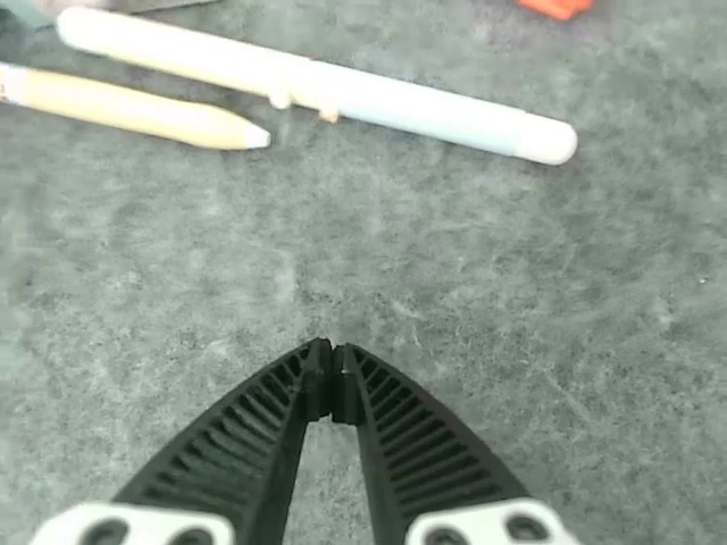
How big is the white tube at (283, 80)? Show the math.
Real size ≈ 14.8 cm
Endpoints: (57, 26), (574, 150)
Apparent size = √((574 - 57)² + (150 - 26)²) = 532 px
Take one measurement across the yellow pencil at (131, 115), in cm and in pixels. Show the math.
Real size ≈ 1.1 cm
Endpoints: (129, 129), (137, 91)
Apparent size = √((137 - 129)² + (129 - 91)²) = 39 px
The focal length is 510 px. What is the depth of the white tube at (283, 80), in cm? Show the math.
Distance from the camera = focal length × real size / apparent size = 510 × 14.8 / 532 = 14.2 cm
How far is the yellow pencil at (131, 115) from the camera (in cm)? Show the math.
Distance from the camera = focal length × real size / apparent size = 510 × 1.1 / 39 = 14.4 cm
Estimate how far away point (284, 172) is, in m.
0.145
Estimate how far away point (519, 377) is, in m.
0.135
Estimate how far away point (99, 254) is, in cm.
14.4
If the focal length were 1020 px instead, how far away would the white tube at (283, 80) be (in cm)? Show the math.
Distance from the camera = focal length × real size / apparent size = 1020 × 14.8 / 532 = 28.4 cm
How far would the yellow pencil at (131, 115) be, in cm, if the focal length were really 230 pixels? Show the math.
Distance from the camera = focal length × real size / apparent size = 230 × 1.1 / 39 = 6.5 cm
